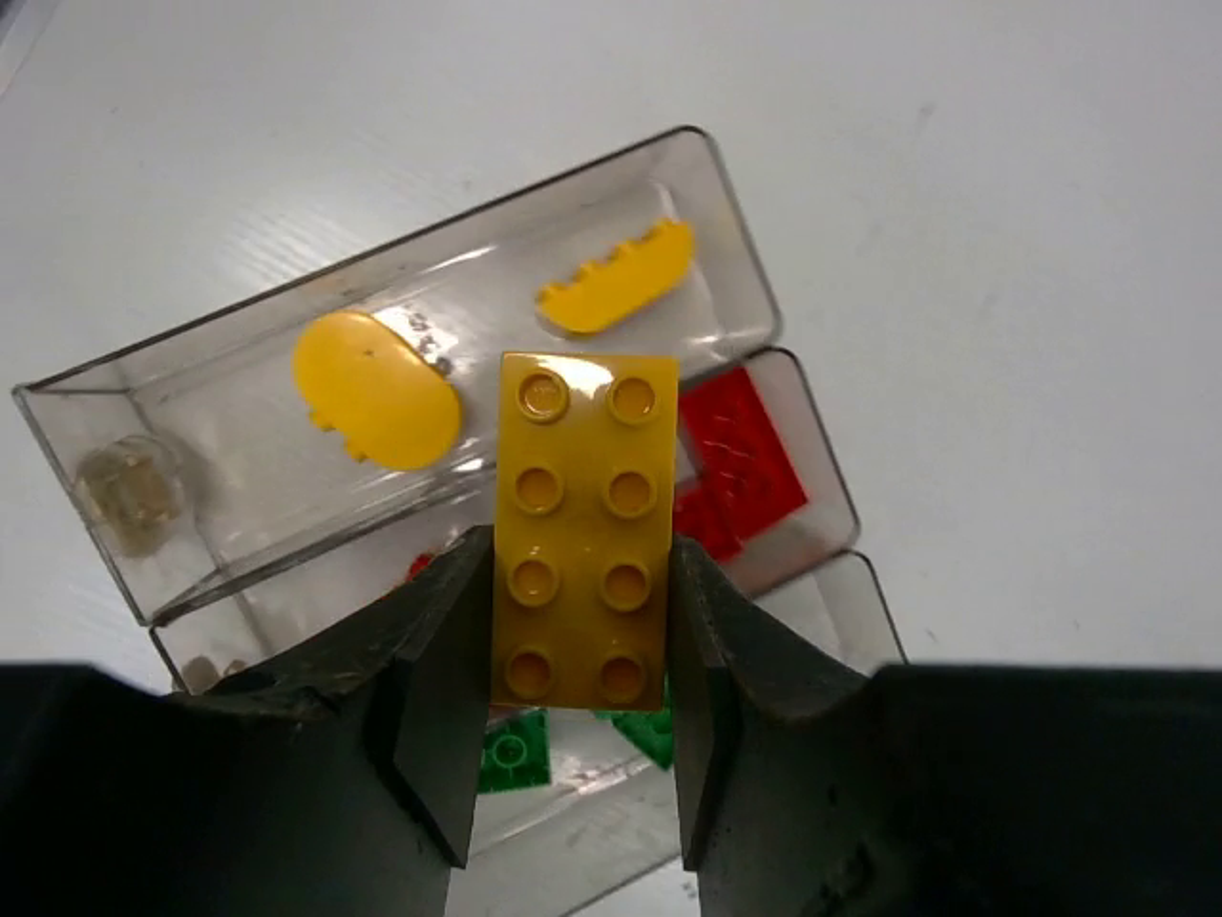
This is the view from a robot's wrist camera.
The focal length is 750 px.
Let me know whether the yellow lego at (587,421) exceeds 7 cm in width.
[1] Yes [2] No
2
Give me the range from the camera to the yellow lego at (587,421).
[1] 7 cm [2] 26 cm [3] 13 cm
3
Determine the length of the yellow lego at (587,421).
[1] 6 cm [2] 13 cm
1
